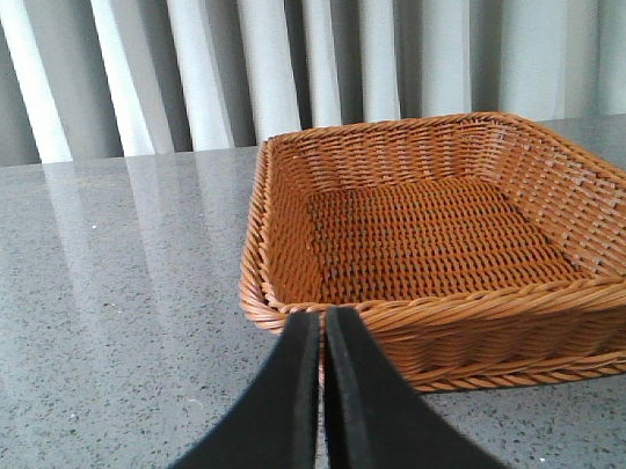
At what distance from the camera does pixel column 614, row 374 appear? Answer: About 28 cm
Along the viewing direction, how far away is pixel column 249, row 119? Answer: About 79 cm
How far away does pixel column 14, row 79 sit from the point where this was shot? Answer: About 76 cm
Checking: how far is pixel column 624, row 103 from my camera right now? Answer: About 74 cm
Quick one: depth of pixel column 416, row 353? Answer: About 25 cm
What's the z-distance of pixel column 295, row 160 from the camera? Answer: About 53 cm
